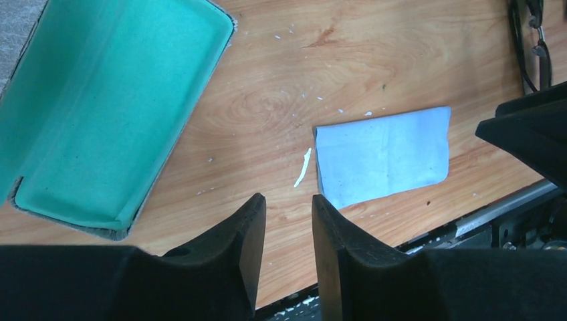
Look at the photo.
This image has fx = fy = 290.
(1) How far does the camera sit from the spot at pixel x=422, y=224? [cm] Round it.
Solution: 29
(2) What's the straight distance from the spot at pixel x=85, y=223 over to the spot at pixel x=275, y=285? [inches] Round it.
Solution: 6
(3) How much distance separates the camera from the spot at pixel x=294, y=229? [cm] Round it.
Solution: 24
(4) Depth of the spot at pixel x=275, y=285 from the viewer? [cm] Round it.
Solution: 25
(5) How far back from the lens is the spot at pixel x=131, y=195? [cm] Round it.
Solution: 19
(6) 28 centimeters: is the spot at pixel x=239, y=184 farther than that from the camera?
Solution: no
